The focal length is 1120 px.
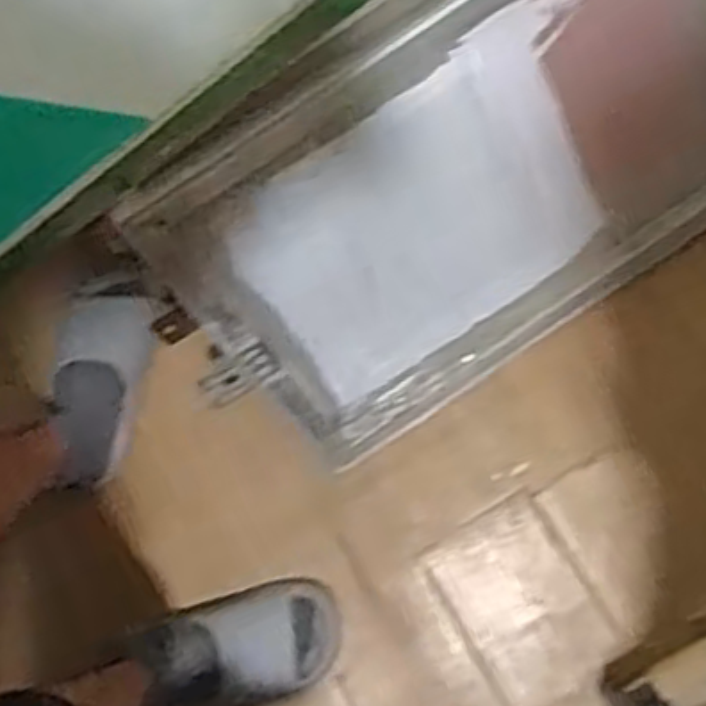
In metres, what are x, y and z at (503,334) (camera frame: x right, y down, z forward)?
(0.175, -0.022, 1.305)

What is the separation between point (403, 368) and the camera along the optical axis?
4.224 ft

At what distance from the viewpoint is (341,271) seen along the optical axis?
3.797 feet

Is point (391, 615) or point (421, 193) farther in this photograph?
point (391, 615)

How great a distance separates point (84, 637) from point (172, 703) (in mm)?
133

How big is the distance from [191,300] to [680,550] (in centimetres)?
61.8

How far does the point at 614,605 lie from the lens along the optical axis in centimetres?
128.8

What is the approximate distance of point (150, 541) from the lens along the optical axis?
1.330 meters

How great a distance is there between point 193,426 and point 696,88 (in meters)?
0.683

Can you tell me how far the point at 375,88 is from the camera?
3.351ft

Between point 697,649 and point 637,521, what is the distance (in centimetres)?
15.0

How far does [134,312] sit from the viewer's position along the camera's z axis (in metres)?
1.306

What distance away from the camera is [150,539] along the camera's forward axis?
4.362ft

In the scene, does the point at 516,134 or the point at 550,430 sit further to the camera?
the point at 550,430

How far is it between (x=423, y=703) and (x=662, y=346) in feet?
1.619

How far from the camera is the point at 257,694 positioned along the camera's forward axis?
4.239 ft

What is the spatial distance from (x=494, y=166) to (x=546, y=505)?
0.409m

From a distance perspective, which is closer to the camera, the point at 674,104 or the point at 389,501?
the point at 674,104

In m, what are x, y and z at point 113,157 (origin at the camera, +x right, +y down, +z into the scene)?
(-0.130, -0.106, 0.605)

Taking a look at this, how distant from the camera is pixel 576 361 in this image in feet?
4.308

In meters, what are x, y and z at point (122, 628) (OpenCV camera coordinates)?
(-0.265, 0.315, 1.326)
